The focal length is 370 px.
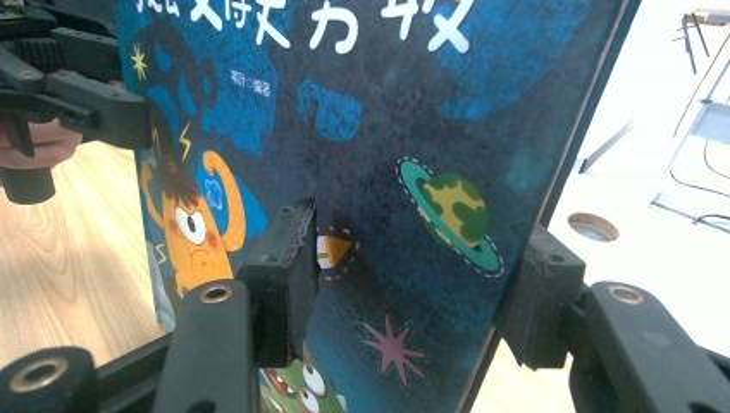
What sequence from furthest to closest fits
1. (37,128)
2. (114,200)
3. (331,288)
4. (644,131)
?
(644,131)
(114,200)
(37,128)
(331,288)

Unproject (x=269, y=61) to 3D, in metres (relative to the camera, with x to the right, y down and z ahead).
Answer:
(-0.026, -0.040, 0.101)

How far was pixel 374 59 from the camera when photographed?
0.081m

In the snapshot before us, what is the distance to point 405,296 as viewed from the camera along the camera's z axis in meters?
0.093

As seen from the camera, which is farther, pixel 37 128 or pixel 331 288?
pixel 37 128

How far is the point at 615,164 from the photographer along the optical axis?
1.795 m

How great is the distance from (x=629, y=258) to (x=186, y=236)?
1.257 feet

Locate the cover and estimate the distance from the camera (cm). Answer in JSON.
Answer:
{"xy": [388, 129], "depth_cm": 8.4}

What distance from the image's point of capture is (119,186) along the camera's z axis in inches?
16.96

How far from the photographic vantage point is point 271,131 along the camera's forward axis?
11.2cm

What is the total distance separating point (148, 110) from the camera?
17.0 centimetres

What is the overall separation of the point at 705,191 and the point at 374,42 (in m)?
2.123

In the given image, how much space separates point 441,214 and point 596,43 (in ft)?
0.133

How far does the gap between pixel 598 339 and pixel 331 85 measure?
0.247 feet

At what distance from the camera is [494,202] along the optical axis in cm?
7.3

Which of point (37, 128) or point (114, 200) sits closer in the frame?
point (37, 128)

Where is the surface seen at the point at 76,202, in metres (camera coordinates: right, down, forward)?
(-0.314, -0.006, 0.406)

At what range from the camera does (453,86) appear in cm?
7.2
